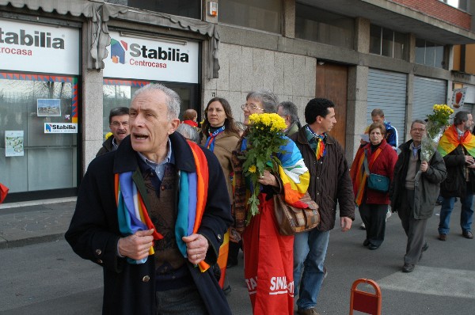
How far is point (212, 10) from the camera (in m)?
11.555
